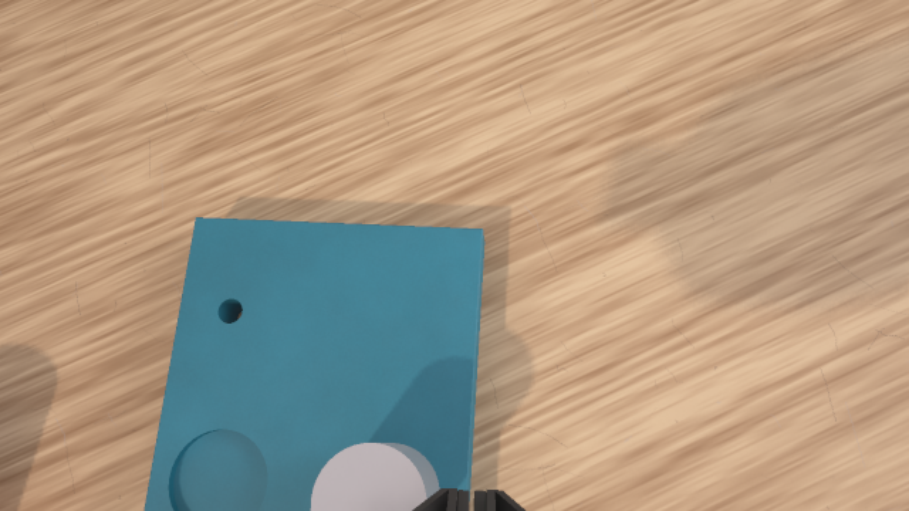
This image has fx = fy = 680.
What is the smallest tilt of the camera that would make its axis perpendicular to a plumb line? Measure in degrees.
74
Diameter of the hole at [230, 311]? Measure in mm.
9
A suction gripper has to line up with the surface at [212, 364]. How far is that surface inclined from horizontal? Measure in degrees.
0
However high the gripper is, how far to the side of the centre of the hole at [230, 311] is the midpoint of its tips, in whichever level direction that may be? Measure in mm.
103
